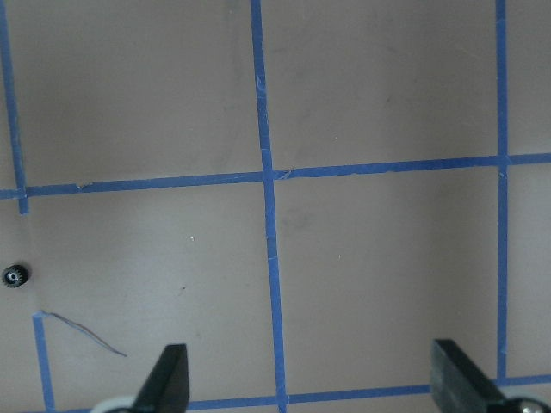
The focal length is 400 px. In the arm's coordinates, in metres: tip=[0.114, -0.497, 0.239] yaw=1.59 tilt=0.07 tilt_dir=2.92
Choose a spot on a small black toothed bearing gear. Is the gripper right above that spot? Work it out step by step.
Small black toothed bearing gear: at (15, 274)
Spot straight below the gripper: (285, 253)
Offset right in the picture ≈ -0.270 m
Offset up in the picture ≈ -0.015 m
Picture right, in the arm's axes = (cos(yaw), sin(yaw)) = (cos(1.59), sin(1.59)) = (-0.019, 1.000)
Picture up, in the arm's axes = (-sin(yaw), cos(yaw)) = (-1.000, -0.019)
Move = offset right * picture right + offset up * picture up = -0.270 * (-0.019, 1.000) + (-0.015) * (-1.000, -0.019) = (0.020, -0.270) m
Goal = tip + move = (0.114, -0.497) + (0.020, -0.270) = (0.134, -0.767) m
Length of the move = sqrt(0.020^2 + (-0.270)^2) = 0.271 m
Lined up (within 0.02 m)? 0.271 >= 0.02, so no
